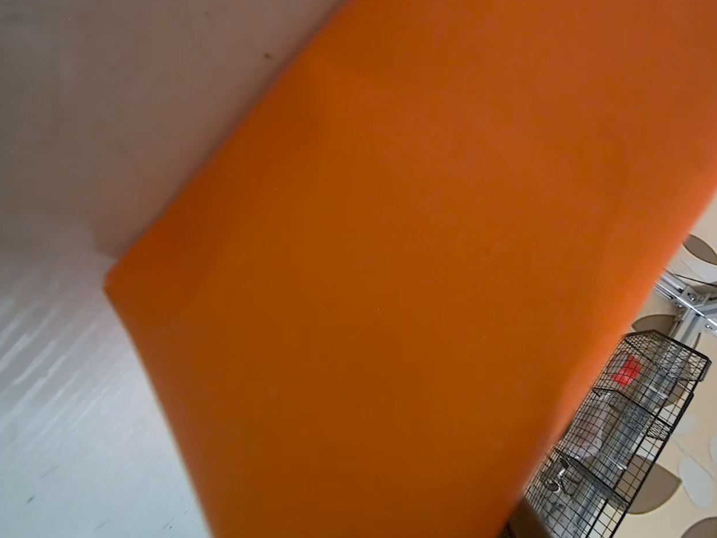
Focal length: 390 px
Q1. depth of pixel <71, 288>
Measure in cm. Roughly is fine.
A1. 8

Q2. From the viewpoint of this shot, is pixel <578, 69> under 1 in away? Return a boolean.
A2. False

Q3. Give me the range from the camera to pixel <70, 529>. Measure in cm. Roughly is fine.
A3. 13

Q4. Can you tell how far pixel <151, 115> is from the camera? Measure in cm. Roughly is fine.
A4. 7

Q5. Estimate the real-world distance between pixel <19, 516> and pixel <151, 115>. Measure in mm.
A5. 104

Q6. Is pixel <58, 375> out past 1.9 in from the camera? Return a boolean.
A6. True

